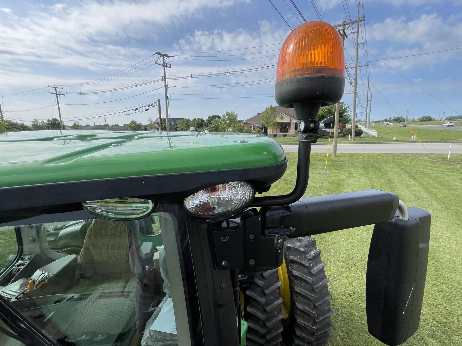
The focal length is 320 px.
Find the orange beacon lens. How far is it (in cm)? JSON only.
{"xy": [311, 69], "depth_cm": 66.8}
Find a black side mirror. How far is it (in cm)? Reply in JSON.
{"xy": [397, 276], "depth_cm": 93.4}
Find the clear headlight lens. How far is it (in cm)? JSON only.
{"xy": [220, 199], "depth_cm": 67.0}
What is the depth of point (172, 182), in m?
0.637
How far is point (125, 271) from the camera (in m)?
0.824
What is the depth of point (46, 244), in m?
0.823
